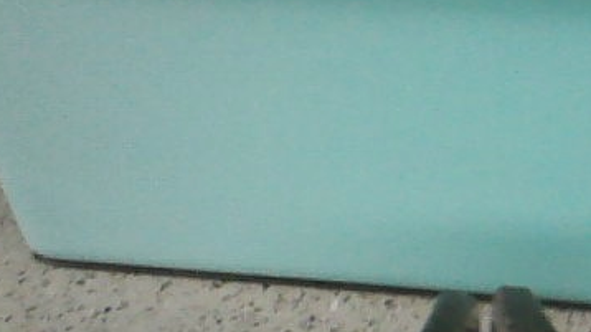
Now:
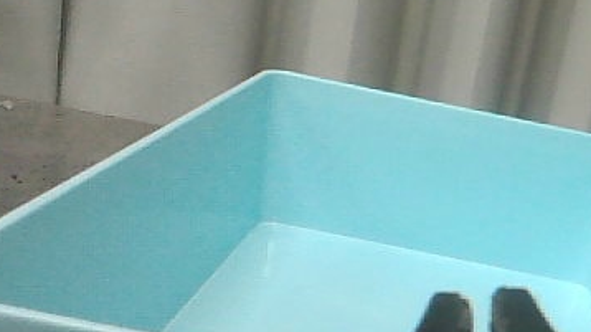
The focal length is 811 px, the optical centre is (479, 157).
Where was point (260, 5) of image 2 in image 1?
out of view
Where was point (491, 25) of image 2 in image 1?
out of view
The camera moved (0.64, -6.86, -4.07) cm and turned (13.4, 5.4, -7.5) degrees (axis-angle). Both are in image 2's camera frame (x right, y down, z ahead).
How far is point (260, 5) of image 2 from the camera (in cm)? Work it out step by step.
Match in image 1: out of view, so can't triangulate
Depth ≈ 67.7 cm
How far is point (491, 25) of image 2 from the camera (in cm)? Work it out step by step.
Match in image 1: out of view, so can't triangulate
Depth ≈ 66.7 cm
